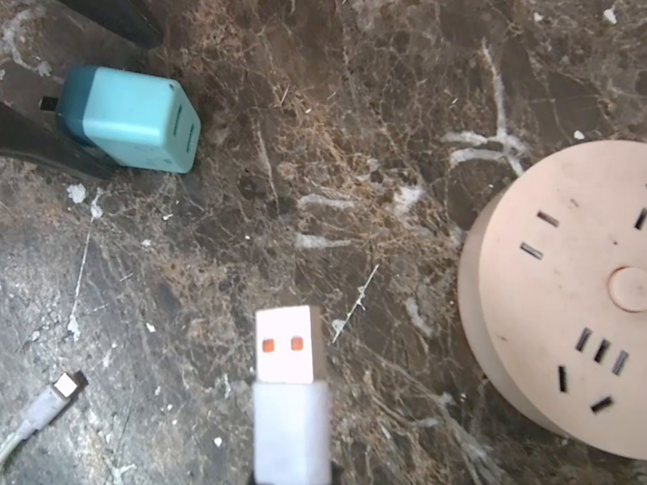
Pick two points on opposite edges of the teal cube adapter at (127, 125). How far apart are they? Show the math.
True span ≈ 3.5 cm
Opposite edges: (120, 163), (137, 73)
Span in the image = √((137 − 120)² + (163 − 73)²) = 92 px
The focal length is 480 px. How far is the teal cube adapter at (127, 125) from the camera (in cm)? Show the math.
Distance from the camera = focal length × true span / span in the image = 480 × 3.5 / 92 = 18.3 cm
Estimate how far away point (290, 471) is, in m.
0.08
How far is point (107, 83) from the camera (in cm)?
18.2
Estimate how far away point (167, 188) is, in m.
0.21
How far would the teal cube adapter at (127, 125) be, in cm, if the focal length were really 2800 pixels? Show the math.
Distance from the camera = focal length × true span / span in the image = 2800 × 3.5 / 92 = 106.5 cm
